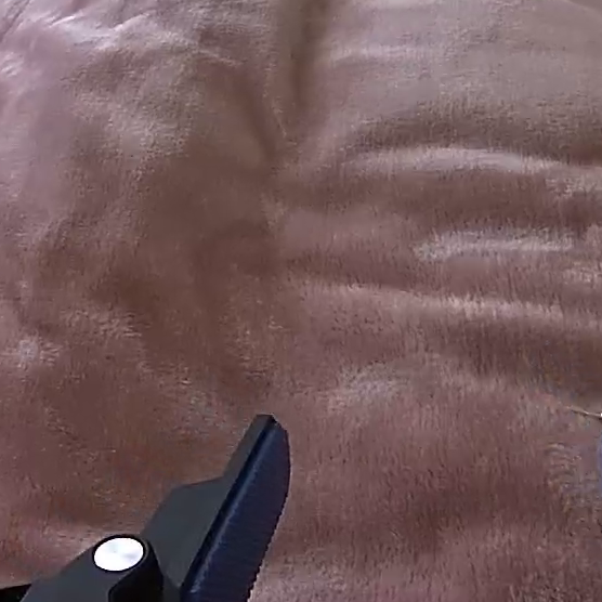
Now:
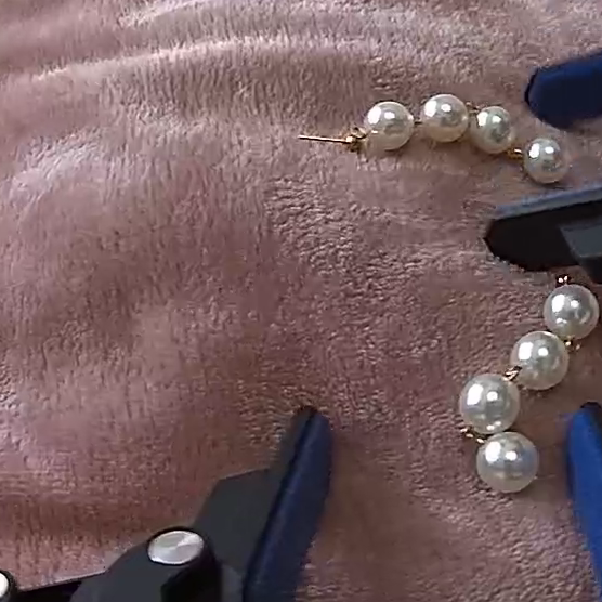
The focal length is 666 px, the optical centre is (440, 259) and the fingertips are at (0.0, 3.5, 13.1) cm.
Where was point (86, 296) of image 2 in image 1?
[403, 515]
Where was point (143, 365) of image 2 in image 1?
[443, 569]
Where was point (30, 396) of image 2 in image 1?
[352, 580]
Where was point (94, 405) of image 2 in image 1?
[404, 594]
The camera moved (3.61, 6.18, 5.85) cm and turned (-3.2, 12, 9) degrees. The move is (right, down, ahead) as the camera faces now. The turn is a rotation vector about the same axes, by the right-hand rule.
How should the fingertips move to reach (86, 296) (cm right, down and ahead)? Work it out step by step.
Same point in image 1: (403, 515)
Lens distortion: too large to triangulate
Depth by eye ≈ 12.5 cm
Right of the camera ≈ -7.4 cm
Down from the camera ≈ 0.8 cm
Offset = (right, down, depth) − fingertips = (-7.4, 0.8, 12.5) − (0.0, 3.5, 13.1) = (-7.4, -2.7, -0.6) cm
Is that point where the fingertips would close? no
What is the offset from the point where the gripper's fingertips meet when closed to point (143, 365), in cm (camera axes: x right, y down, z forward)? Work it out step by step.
Same point in image 1: (443, 569)
Lens distortion: too large to triangulate
Depth by eye ≈ 11.8 cm
Right of the camera ≈ -5.7 cm
Down from the camera ≈ 2.0 cm
Offset = (right, down, depth) − fingertips = (-5.7, 2.0, 11.8) − (0.0, 3.5, 13.1) = (-5.7, -1.5, -1.3) cm
Is that point where the fingertips would close? no
